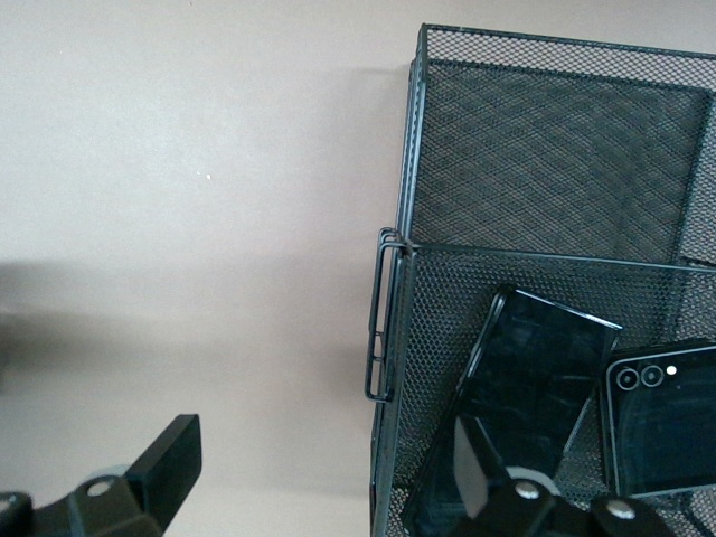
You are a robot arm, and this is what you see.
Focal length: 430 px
Question: Is the gripper going to be short of the phone at <657, 402> even after moving 50 mm in the direction it points?
Answer: Yes

Question: What's the lateral misalignment of the phone at <657, 402> relative to the jaws?
Answer: 174 mm right

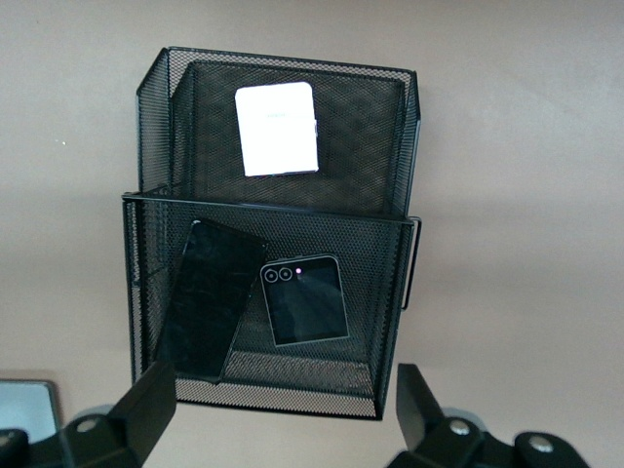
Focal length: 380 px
Question: Is the gripper going to be short of the phone at <302, 287> even after moving 300 mm in the direction it points?
Answer: No

Question: What's the lateral misalignment of the phone at <302, 287> relative to the jaws?
Answer: 2 mm right

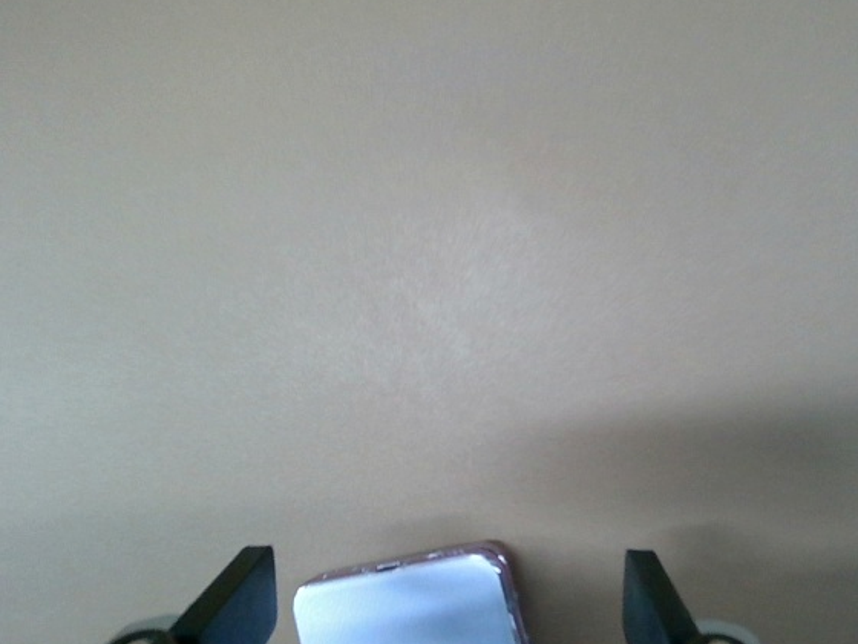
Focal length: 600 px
Question: What's the lateral misalignment of the phone at <417, 634> relative to the jaws?
Answer: 13 mm left

